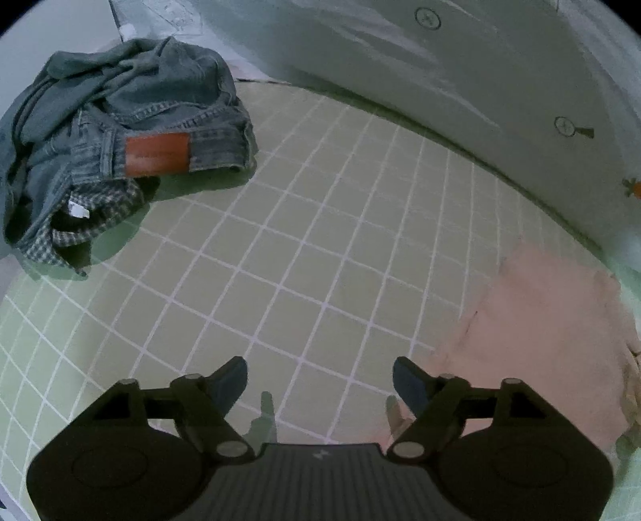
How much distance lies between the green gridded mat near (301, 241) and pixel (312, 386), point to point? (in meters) ~0.122 m
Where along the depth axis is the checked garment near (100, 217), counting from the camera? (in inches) ~8.5 in
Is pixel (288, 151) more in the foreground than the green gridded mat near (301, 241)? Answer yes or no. No
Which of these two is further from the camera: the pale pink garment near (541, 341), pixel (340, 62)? Pixel (340, 62)
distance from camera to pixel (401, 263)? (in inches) ~10.2 in
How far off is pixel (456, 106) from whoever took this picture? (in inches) ~11.3 in
